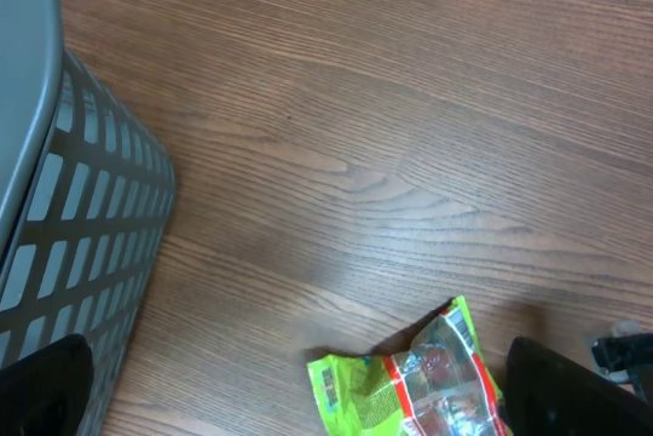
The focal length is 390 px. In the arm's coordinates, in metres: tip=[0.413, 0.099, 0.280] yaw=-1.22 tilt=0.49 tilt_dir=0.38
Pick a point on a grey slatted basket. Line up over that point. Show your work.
Grey slatted basket: at (13, 206)
Where the gripper would land: (296, 265)
Error right in the image ≈ -0.076 m
Error up in the image ≈ 0.036 m
Image right, in the arm's axes = (cos(yaw), sin(yaw)) = (cos(-1.22), sin(-1.22)) = (0.344, -0.939)
Image up, in the arm's axes = (-sin(yaw), cos(yaw)) = (0.939, 0.344)
Move = error right * image right + error up * image up = -0.076 * (0.344, -0.939) + 0.036 * (0.939, 0.344) = (0.008, 0.084) m
Goal = tip + move = (0.413, 0.099) + (0.008, 0.084) = (0.421, 0.183) m
Distance to move = sqrt(0.008^2 + 0.084^2) = 0.084 m
Lined up already (within 0.02 m)? 0.084 >= 0.02, so no
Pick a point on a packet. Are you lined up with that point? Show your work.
Packet: at (419, 388)
Where the gripper would land: (296, 265)
Error right in the image ≈ 0.108 m
Error up in the image ≈ -0.101 m
Image right, in the arm's axes = (cos(yaw), sin(yaw)) = (cos(-1.22), sin(-1.22)) = (0.344, -0.939)
Image up, in the arm's axes = (-sin(yaw), cos(yaw)) = (0.939, 0.344)
Move = error right * image right + error up * image up = 0.108 * (0.344, -0.939) + (-0.101) * (0.939, 0.344) = (-0.058, -0.136) m
Goal = tip + move = (0.413, 0.099) + (-0.058, -0.136) = (0.355, -0.037) m
Distance to move = sqrt((-0.058)^2 + (-0.136)^2) = 0.148 m
Lined up (within 0.02 m)? 0.148 >= 0.02, so no
